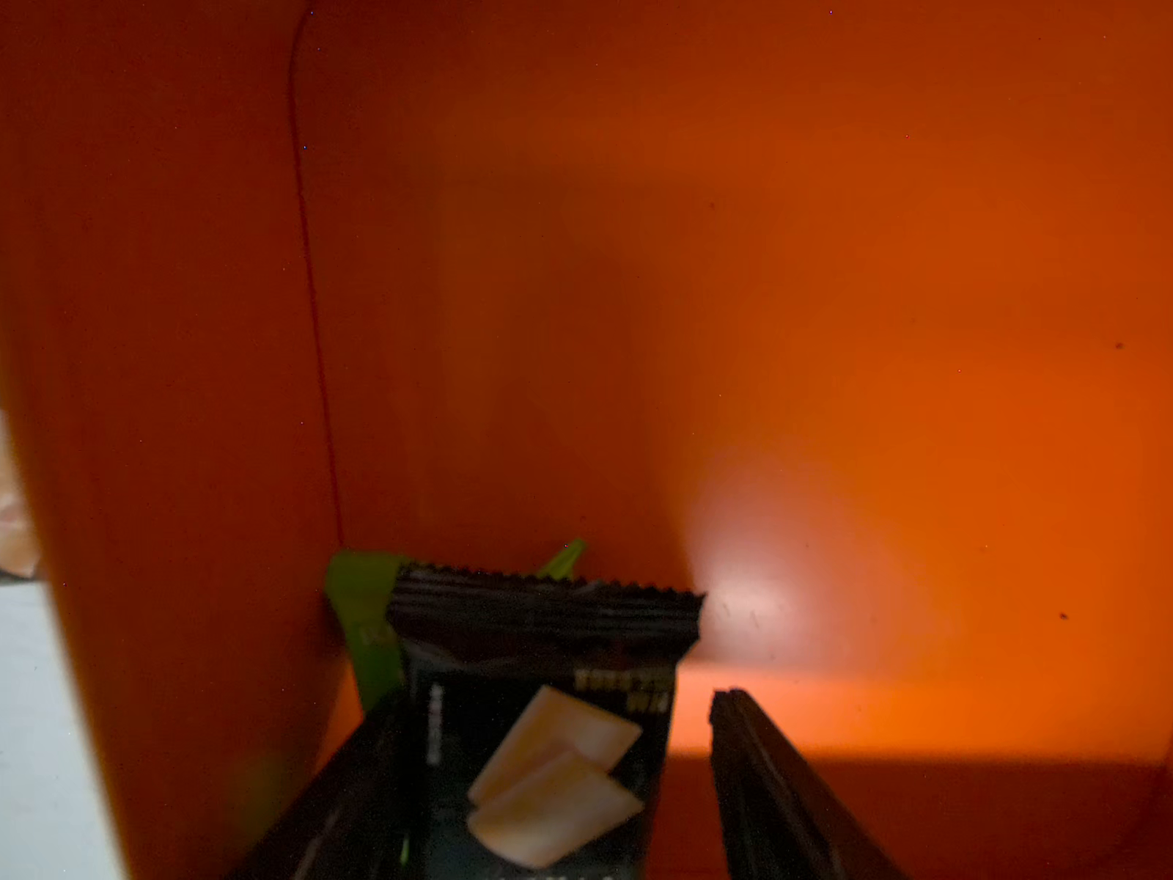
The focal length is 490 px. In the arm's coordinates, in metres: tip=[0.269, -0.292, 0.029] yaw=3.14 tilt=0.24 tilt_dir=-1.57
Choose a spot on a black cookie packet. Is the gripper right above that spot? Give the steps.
Black cookie packet: at (539, 685)
Spot straight below the gripper: (567, 710)
Offset right in the image ≈ -0.004 m
Offset up in the image ≈ 0.020 m
Image right, in the arm's axes = (cos(yaw), sin(yaw)) = (cos(3.14), sin(3.14)) = (-1.000, 0.002)
Image up, in the arm's axes = (-sin(yaw), cos(yaw)) = (-0.002, -1.000)
Move = offset right · image right + offset up · image up = -0.004 · (-1.000, 0.002) + 0.020 · (-0.002, -1.000) = (0.004, -0.020) m
New position = tip + move = (0.269, -0.292) + (0.004, -0.020) = (0.273, -0.312) m
Length of the move = √(0.004² + (-0.020)²) = 0.02040 m
Lined up (within 0.02 m)? 0.02040 ≥ 0.02, so no
